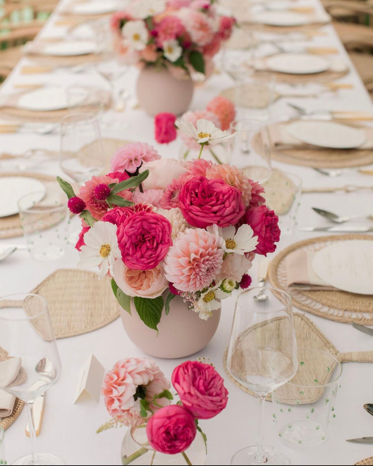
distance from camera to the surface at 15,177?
Close to 6.9 ft.
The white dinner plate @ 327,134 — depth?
I'd estimate 7.5 ft.
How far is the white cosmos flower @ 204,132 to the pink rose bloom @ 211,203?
It's about 0.6 ft.
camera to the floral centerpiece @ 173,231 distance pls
Maybe 4.3 ft.
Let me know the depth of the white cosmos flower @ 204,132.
Depth: 4.6 ft.
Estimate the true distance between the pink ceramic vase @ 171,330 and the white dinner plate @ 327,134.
Looks like 3.4 ft.
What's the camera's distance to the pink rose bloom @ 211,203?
Estimated at 4.2 ft.
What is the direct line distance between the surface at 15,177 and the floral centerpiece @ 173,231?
2.9 ft
